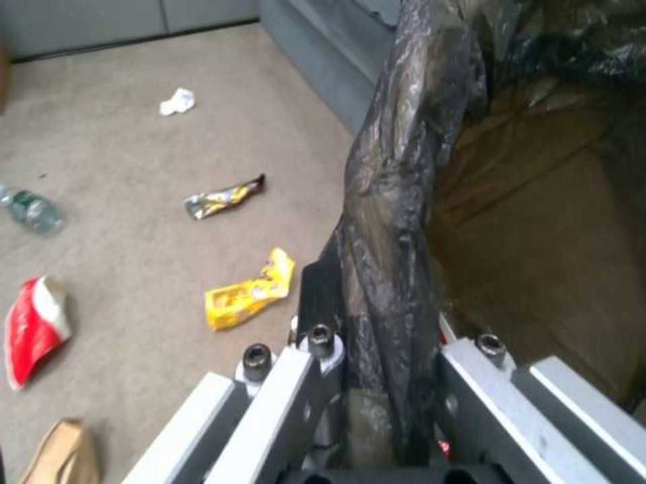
Where along the depth axis is the shiny yellow wrapper at (249, 296), counting from the camera? Roughly is fine.
24 inches

Does the crumpled red-and-white packet at (33, 330) or the brown paper bag at (60, 457) sit farther from the camera?
the crumpled red-and-white packet

What distance is the green label at (21, 202) from the camera at? Roughly is fine.
28 inches

which is deeper the spot at pixel (139, 193) or the spot at pixel (36, 456)
the spot at pixel (139, 193)

Which is farther away in this picture, the white tissue wad at (177, 101) or the spot at pixel (61, 444)?
the white tissue wad at (177, 101)

